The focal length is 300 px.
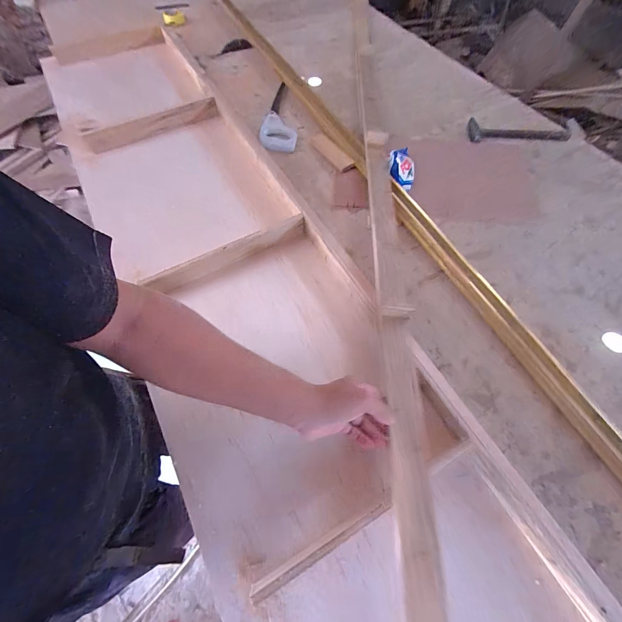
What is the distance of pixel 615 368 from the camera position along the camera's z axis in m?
0.555

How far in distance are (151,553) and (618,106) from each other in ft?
10.161

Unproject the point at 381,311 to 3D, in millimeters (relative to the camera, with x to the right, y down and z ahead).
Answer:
(124, 1, 532)

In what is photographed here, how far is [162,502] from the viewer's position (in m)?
0.551

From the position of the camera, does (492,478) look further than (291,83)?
No

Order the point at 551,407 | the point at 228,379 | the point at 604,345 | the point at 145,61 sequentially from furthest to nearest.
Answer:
1. the point at 145,61
2. the point at 604,345
3. the point at 551,407
4. the point at 228,379

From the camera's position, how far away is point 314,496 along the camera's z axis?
467 mm

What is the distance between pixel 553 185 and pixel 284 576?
1.000 metres

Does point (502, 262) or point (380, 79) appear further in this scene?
point (380, 79)

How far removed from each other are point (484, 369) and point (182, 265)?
0.606 meters

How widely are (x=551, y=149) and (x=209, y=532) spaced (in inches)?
46.47

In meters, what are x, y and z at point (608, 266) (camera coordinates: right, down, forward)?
(0.645, -0.097, 0.656)

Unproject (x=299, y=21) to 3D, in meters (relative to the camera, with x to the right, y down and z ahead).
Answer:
(-0.047, -1.190, 1.244)

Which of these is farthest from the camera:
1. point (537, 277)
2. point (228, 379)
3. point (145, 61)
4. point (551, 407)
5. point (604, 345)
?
point (145, 61)

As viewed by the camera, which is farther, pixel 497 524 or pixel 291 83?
pixel 291 83

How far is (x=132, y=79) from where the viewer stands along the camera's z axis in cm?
94.9

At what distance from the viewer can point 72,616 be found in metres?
0.397

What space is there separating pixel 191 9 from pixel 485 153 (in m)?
1.177

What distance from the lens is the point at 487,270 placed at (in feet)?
2.156

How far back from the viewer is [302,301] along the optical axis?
0.640 meters

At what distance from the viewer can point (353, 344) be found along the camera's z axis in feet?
1.916

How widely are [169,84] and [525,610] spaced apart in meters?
1.448

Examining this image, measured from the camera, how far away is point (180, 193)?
78.1 cm
